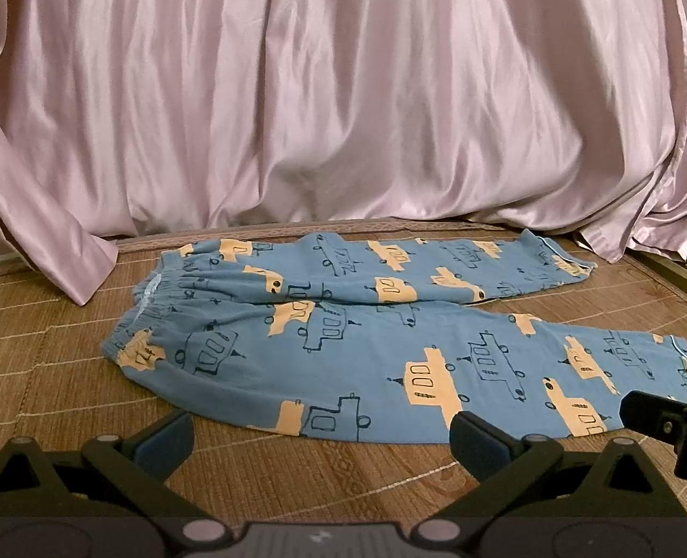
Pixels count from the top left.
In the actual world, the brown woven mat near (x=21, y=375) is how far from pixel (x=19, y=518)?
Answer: 0.286 meters.
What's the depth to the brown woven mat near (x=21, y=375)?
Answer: 0.241 meters.
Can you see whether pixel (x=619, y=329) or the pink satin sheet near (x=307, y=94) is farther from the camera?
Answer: The pink satin sheet near (x=307, y=94).
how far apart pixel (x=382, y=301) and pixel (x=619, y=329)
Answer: 0.316 meters.
